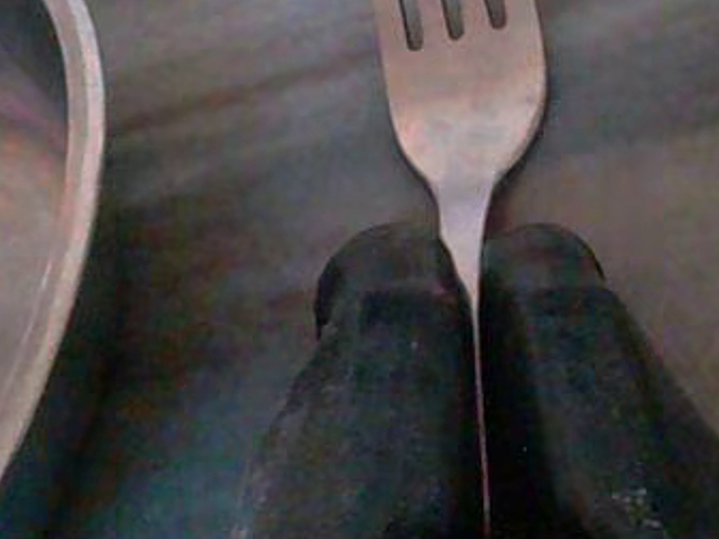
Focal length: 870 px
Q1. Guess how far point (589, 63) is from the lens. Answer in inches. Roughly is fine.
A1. 5 in.

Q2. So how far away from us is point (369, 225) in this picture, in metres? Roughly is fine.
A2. 0.12 m.

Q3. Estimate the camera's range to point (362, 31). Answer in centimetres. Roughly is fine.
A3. 14 cm.

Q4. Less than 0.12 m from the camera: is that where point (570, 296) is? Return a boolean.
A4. True

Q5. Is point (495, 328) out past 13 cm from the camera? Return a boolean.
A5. False

